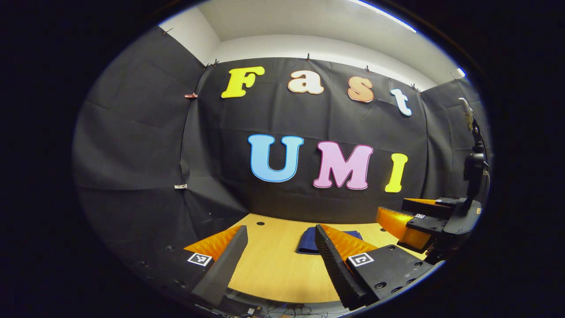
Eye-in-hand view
Estimate how far from the lens pixel x=379, y=117 is. Use metres. Leave out the unit.
0.728
Compute the depth of pixel x=247, y=84 in camera coordinates. Use metres. Leave out the unit.
0.825
How far off is pixel x=278, y=99 from whoever took this picture (metres)? Leave out the unit.
0.821
Estimate how far pixel x=243, y=166 lies from pixel x=316, y=188 in the physical scene. Use metres. Leave out the unit.
0.493
